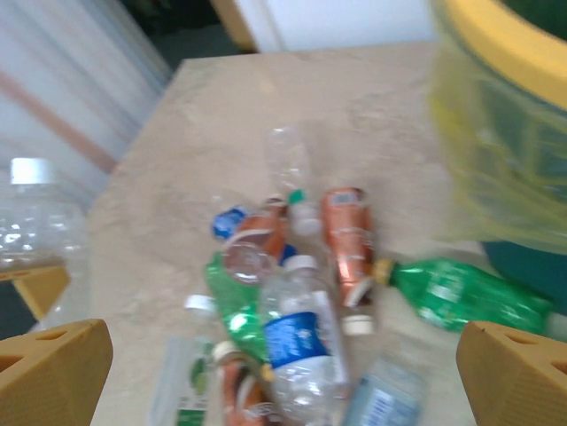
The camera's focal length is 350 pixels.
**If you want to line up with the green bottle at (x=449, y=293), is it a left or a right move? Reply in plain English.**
The side of the gripper that the green bottle at (x=449, y=293) is on is the right.

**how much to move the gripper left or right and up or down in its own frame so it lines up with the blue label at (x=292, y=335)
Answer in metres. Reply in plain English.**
The in-plane displacement from the gripper axis to the blue label at (x=292, y=335) amounts to 0.007 metres right and 0.168 metres down.

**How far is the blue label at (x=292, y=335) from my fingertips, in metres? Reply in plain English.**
The straight-line distance between the gripper tips and the blue label at (x=292, y=335) is 0.233 metres.

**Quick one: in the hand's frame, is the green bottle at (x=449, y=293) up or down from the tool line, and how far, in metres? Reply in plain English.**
For the arm to point straight at the green bottle at (x=449, y=293), its up/down shift in gripper coordinates is 0.150 metres down.

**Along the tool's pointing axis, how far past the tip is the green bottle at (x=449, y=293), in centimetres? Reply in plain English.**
Projected onto the approach axis, the distance from the fingertips to the green bottle at (x=449, y=293) comes to 19.8 centimetres.

